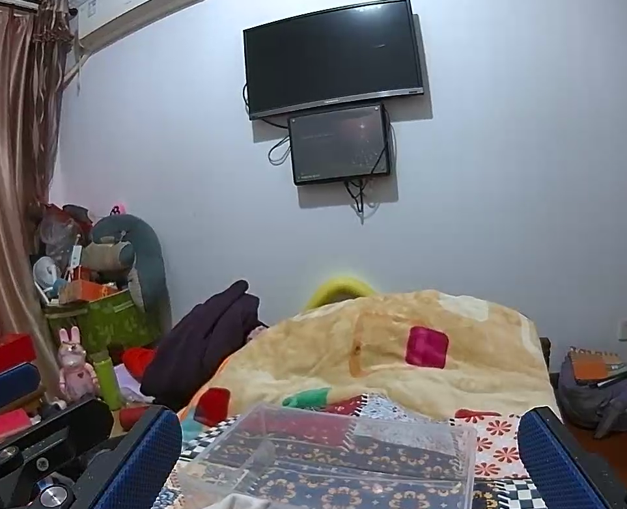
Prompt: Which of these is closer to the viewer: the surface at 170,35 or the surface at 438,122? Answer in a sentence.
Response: In this photo, of the surface at 170,35 and the surface at 438,122, the one closer to the camera is the surface at 438,122.

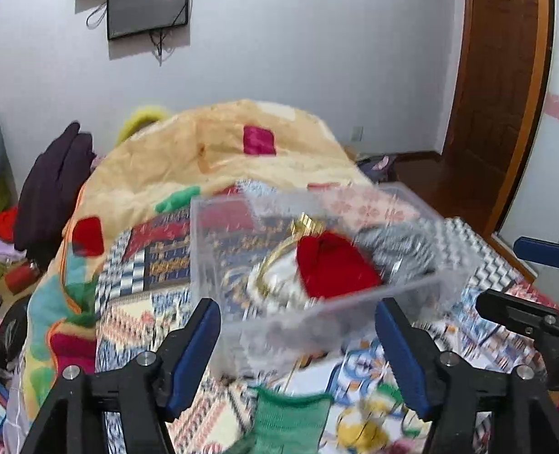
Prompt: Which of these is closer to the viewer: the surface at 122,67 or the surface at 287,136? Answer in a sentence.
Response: In this photo, of the surface at 122,67 and the surface at 287,136, the one closer to the camera is the surface at 287,136.

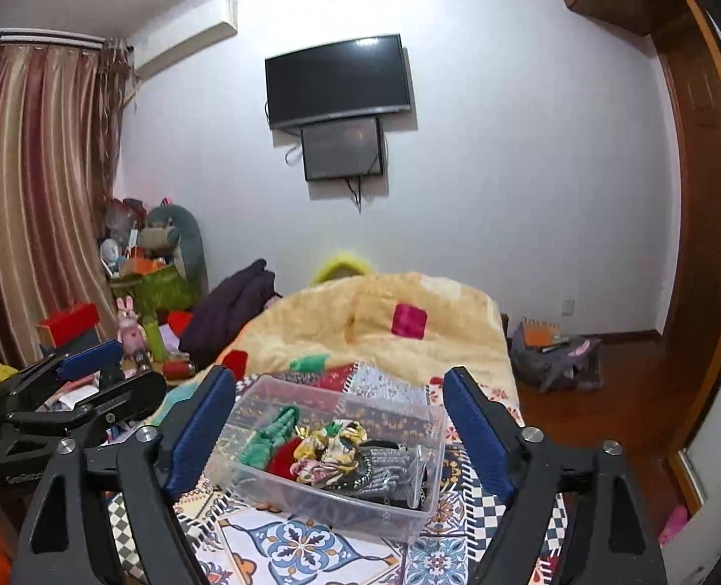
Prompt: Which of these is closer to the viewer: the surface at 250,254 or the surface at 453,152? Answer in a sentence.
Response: In this photo, of the surface at 250,254 and the surface at 453,152, the one closer to the camera is the surface at 453,152.

